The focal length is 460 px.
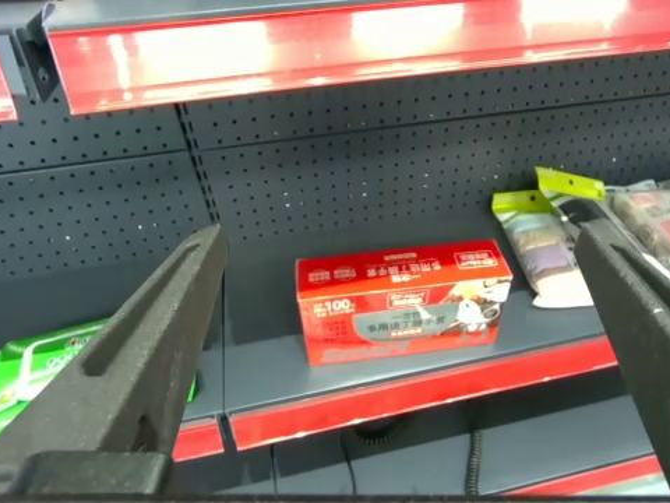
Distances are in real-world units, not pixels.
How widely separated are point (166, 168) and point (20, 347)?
0.284 m

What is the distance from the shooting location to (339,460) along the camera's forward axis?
863 millimetres

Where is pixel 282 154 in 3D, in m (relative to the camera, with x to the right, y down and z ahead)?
(-0.074, -0.140, 0.673)

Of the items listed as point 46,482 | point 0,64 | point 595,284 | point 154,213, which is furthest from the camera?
point 154,213

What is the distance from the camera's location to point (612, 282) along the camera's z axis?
10.4cm

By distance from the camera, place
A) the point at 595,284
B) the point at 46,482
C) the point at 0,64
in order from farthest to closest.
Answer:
the point at 0,64, the point at 595,284, the point at 46,482

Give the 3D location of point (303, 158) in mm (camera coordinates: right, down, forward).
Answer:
(-45, -136, 682)

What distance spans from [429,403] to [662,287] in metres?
0.508

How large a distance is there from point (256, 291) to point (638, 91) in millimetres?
655

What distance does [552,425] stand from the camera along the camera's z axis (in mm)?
877

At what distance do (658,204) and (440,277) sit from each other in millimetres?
449

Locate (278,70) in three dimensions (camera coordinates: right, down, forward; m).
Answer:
(-0.031, -0.101, 0.261)

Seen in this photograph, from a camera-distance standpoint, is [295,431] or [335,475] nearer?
[295,431]

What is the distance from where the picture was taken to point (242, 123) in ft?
2.089

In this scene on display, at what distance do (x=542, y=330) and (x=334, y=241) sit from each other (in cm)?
34.4

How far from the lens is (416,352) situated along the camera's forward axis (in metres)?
0.565

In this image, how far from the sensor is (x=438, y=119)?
0.665 metres

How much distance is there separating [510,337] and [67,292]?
640mm

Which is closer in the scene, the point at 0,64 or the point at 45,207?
the point at 0,64

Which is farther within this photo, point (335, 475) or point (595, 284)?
point (335, 475)

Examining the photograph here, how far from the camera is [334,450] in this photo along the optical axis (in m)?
0.876

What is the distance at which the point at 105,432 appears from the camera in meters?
0.070

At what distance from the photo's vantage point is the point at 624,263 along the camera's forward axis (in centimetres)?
10.4
